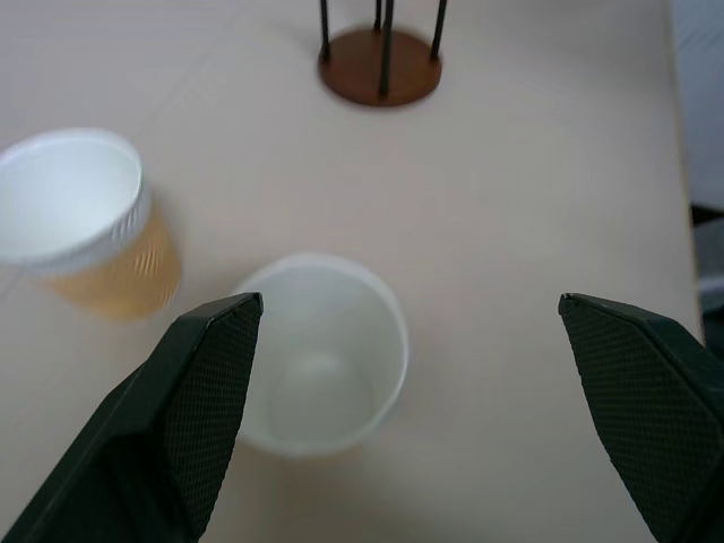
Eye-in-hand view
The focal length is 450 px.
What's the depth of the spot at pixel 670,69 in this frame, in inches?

The spot at pixel 670,69 appears at a camera distance of 14.7 inches.

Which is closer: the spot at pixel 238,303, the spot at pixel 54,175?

From the camera's viewpoint, the closer of the spot at pixel 238,303 and the spot at pixel 54,175 is the spot at pixel 238,303.

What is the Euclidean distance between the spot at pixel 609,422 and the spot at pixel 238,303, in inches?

A string stretched from the spot at pixel 609,422 to the spot at pixel 238,303 would measure 3.0 inches.

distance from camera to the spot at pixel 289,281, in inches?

The estimated depth of the spot at pixel 289,281 from the camera is 7.2 inches.

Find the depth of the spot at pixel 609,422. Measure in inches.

In this image, the depth of the spot at pixel 609,422 is roughly 3.3 inches.

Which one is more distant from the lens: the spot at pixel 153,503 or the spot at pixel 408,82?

Measured from the camera, the farther of the spot at pixel 153,503 and the spot at pixel 408,82 is the spot at pixel 408,82.

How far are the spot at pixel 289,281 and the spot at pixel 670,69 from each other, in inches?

A string stretched from the spot at pixel 289,281 to the spot at pixel 670,69 would measure 15.4 inches.

